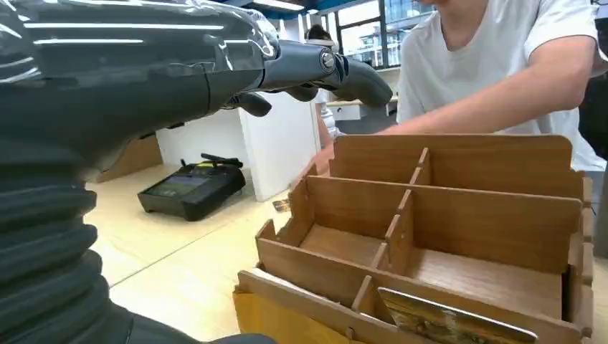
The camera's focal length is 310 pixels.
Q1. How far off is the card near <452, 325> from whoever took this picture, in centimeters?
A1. ~12.2 cm

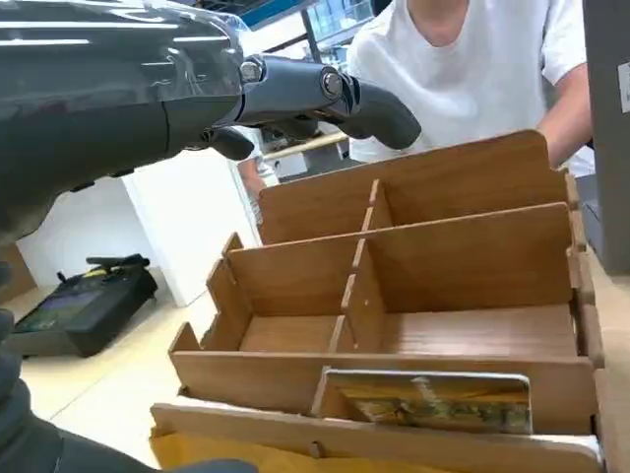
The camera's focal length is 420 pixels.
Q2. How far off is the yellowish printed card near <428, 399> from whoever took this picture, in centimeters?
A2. ~12.6 cm

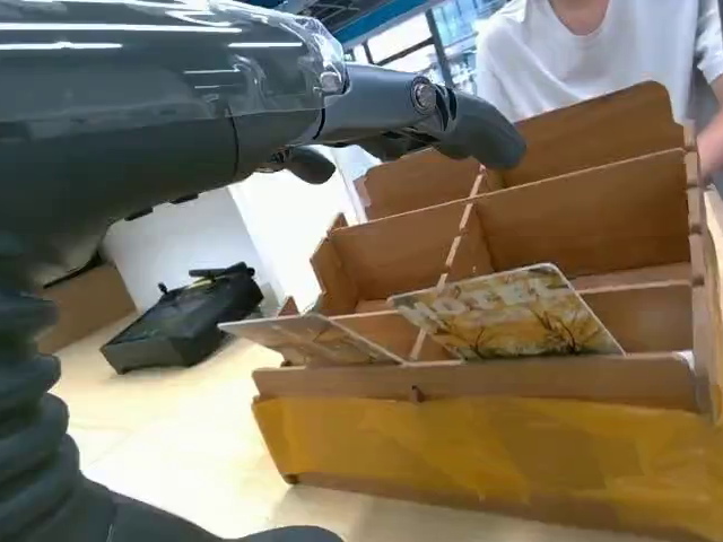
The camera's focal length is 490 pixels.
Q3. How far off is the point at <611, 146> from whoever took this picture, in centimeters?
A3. ~24.5 cm

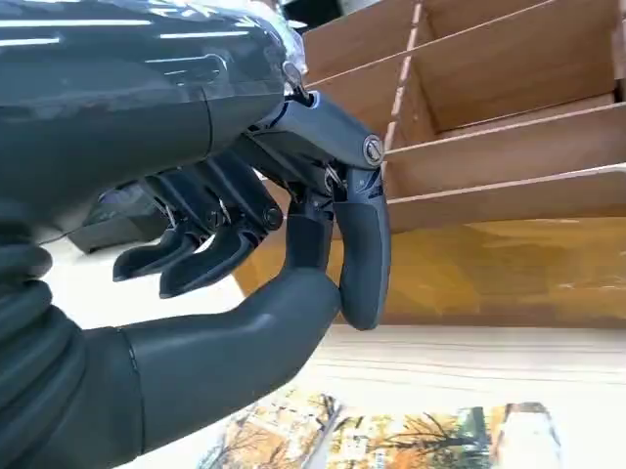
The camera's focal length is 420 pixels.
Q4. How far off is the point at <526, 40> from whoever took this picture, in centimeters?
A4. ~19.7 cm

